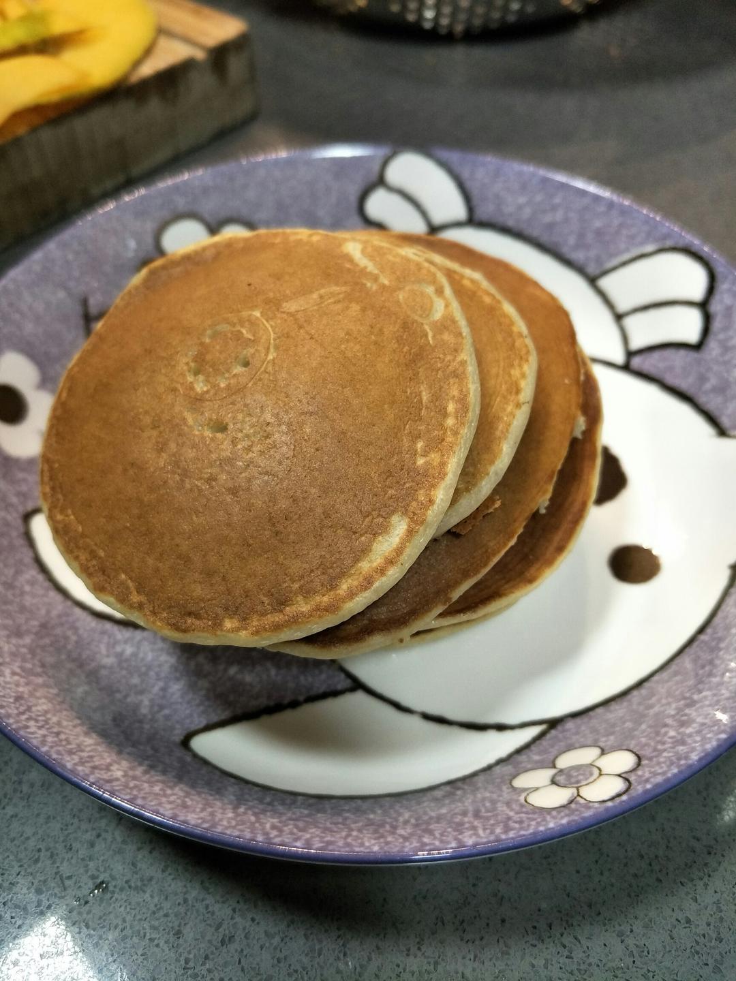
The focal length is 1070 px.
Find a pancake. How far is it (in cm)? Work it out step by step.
Pixel: (262, 434)
Edge pixels: (82, 578), (448, 287)
Span in the image = √((448 - 82)² + (578 - 287)²) = 468 px
True span ≈ 11.0 cm
Depth = focal length · true span / span in the image = 1070 · 11.0 / 468 = 25.1 cm
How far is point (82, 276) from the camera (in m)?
0.337
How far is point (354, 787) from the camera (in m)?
0.261
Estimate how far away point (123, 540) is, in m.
0.255
